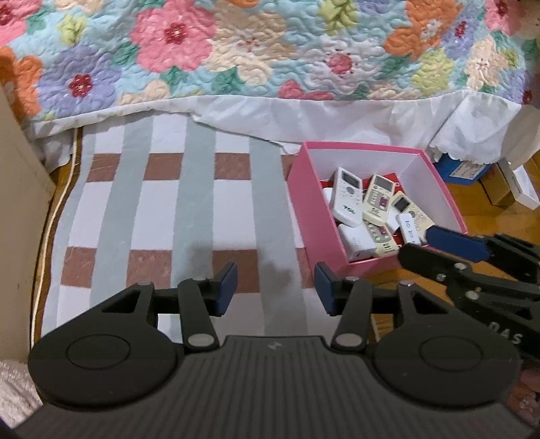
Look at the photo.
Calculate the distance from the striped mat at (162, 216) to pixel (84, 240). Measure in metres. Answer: Around 0.151 m.
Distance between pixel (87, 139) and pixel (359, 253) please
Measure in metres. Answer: Close to 0.564 m.
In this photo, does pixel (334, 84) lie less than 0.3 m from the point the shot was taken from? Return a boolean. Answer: False
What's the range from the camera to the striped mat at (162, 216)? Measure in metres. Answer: 0.392 m.
